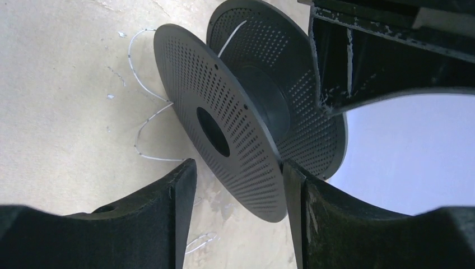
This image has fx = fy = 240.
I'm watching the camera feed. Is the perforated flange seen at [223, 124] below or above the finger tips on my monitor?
The perforated flange seen at [223, 124] appears above the finger tips in the photo.
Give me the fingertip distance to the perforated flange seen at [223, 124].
My estimate: 1.6 in.
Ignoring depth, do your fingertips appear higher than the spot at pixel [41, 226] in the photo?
Yes.
